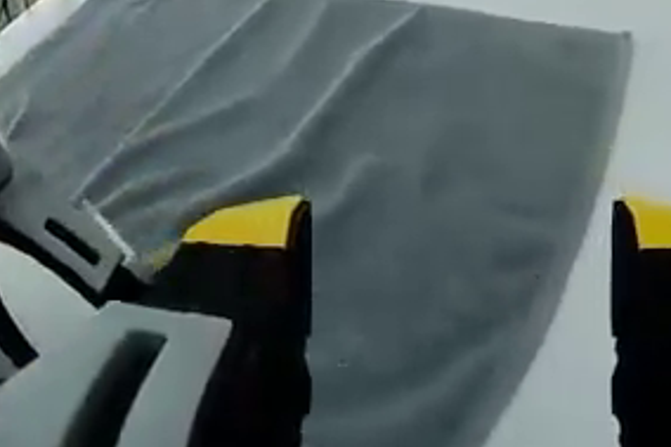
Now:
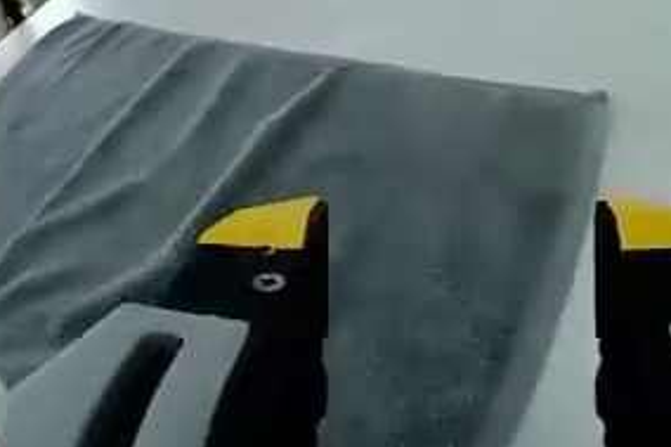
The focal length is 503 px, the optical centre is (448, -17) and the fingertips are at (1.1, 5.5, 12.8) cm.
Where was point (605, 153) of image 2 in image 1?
[630, 81]
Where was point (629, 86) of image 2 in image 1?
[647, 34]
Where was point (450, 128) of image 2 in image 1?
[515, 56]
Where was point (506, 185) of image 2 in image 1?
[560, 100]
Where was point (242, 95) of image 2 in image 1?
[335, 28]
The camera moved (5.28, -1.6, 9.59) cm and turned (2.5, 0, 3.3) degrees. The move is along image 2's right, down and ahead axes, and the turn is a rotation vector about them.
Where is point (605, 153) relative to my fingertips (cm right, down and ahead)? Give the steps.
Match in image 1: (630, 81)
Lens distortion: too large to triangulate
Estimated depth ≈ 23.0 cm
Right of the camera ≈ 7.8 cm
Down from the camera ≈ 8.4 cm
Offset = (right, down, depth) - fingertips = (7.8, 8.4, 23.0) - (1.1, 5.5, 12.8) = (6.7, 2.9, 10.2) cm
Is that point where the fingertips would close? no
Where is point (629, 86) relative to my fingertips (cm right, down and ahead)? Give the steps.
Match in image 1: (647, 34)
Lens distortion: too large to triangulate
Estimated depth ≈ 26.3 cm
Right of the camera ≈ 10.1 cm
Down from the camera ≈ 5.7 cm
Offset = (right, down, depth) - fingertips = (10.1, 5.7, 26.3) - (1.1, 5.5, 12.8) = (9.0, 0.2, 13.5) cm
Is that point where the fingertips would close? no
